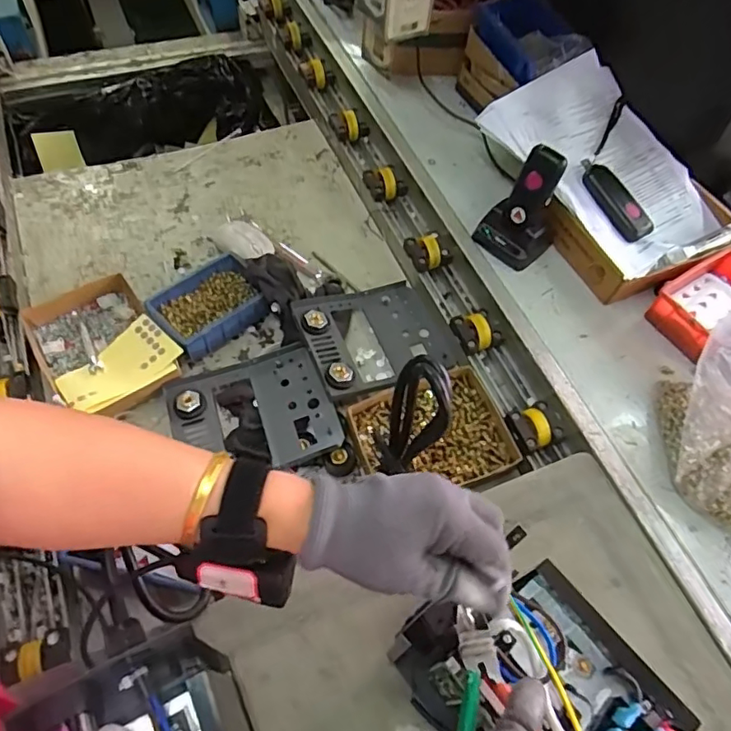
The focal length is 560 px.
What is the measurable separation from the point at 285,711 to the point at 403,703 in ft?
0.33

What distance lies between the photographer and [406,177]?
85.2 cm

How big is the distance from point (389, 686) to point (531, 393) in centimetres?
36.7

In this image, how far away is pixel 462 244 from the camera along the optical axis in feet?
2.52

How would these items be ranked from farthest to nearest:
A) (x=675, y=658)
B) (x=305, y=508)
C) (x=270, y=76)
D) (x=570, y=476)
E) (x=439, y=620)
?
(x=270, y=76) → (x=570, y=476) → (x=675, y=658) → (x=439, y=620) → (x=305, y=508)

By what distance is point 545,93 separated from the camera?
78.1 cm

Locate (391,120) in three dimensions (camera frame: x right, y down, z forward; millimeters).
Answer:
(41, -386, 877)

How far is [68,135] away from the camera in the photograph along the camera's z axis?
1.02 m

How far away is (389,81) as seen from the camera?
906 mm

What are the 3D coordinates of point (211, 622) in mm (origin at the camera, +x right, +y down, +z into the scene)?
(-138, 231, 499)

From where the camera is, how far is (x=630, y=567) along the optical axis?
0.55m

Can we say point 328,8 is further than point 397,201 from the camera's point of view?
Yes

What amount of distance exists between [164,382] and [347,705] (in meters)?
0.40

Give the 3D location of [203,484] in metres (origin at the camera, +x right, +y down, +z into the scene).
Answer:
(-0.089, 0.065, 0.306)

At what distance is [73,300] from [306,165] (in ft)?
1.39

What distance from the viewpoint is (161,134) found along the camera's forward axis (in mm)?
1086

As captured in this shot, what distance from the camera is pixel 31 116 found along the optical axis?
3.184 feet

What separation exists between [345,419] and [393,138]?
474mm

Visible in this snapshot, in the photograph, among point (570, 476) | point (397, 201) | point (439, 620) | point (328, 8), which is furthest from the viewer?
point (328, 8)

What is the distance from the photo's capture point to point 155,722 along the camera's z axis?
34.4 centimetres

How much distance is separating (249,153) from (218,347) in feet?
1.25

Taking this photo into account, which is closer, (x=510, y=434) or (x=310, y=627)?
(x=310, y=627)

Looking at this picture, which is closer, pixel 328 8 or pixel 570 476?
pixel 570 476
